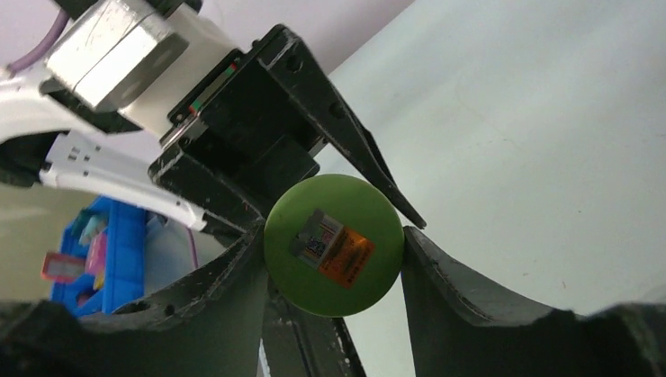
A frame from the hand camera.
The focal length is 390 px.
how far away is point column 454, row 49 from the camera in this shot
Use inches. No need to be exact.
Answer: 24 inches, roughly.
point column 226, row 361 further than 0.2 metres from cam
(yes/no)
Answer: no
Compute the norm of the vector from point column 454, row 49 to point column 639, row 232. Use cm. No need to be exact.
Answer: Roughly 37 centimetres.
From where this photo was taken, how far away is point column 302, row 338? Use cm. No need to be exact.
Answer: Close to 53 centimetres.
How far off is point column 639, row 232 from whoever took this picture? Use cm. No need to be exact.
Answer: It's roughly 37 centimetres from the lens.
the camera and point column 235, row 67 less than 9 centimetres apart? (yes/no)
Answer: no
